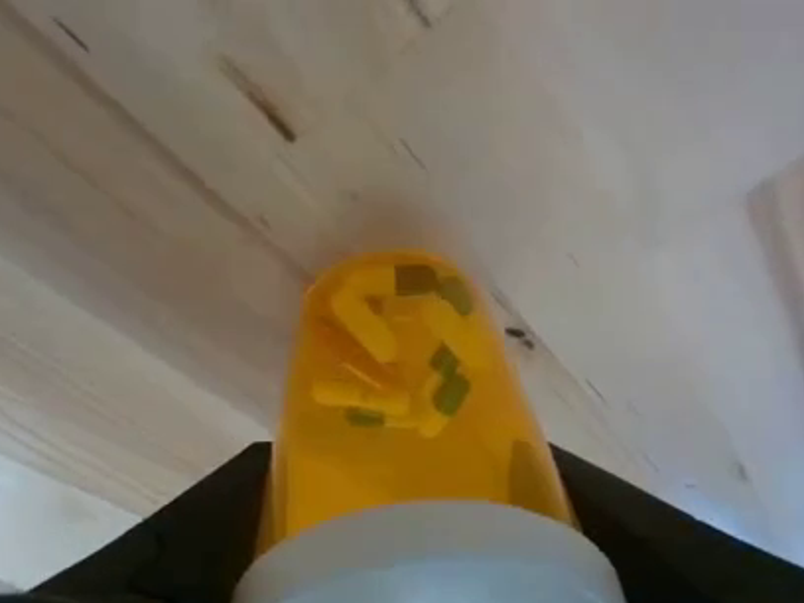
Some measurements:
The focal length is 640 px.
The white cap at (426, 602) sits 4.8 centimeters from the gripper's fingertips.
